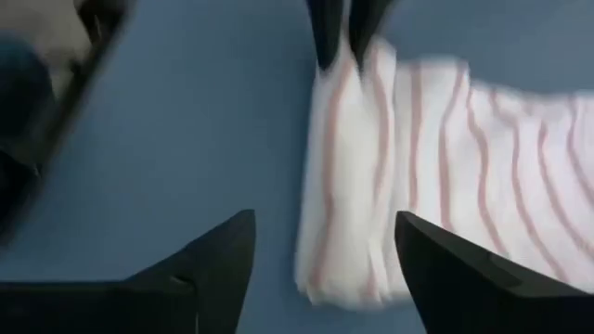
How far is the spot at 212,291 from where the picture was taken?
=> 6.6 centimetres
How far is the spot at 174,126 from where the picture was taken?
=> 19.0 centimetres
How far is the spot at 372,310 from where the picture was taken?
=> 17.2 centimetres
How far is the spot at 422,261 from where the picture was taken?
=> 8.5 centimetres
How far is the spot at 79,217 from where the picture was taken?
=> 15.8 centimetres
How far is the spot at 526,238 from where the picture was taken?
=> 21.6 centimetres
